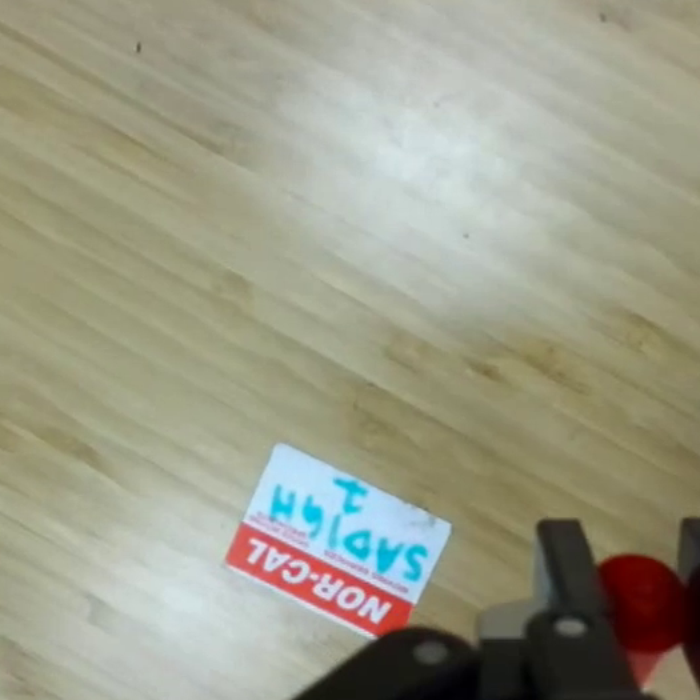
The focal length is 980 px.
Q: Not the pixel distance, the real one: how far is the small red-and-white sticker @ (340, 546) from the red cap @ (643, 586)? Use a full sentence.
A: A string stretched from the small red-and-white sticker @ (340, 546) to the red cap @ (643, 586) would measure 11.1 centimetres.
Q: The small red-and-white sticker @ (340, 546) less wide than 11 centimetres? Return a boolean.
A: true
